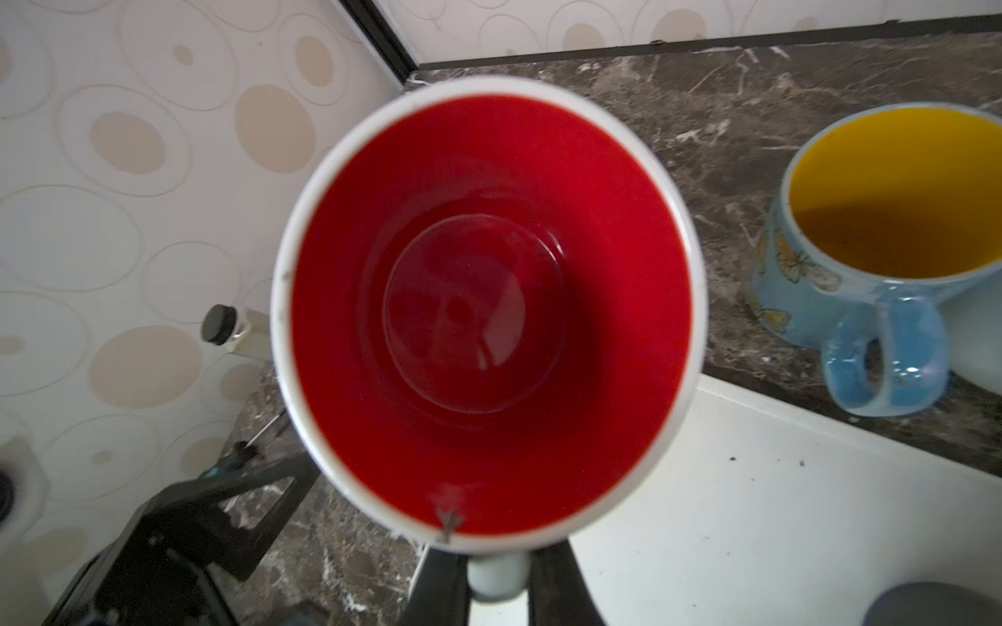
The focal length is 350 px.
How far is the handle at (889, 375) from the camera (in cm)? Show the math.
True size ~ 4.9 cm
Edges: (872, 305), (900, 415)
Apparent size = sqrt((900 - 872)**2 + (415 - 305)**2) = 114 px
Depth = focal length * true size / apparent size = 350 * 4.9 / 114 = 15.0 cm
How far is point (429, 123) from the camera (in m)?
0.070
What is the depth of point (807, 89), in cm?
29.4
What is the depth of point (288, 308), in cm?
6.2
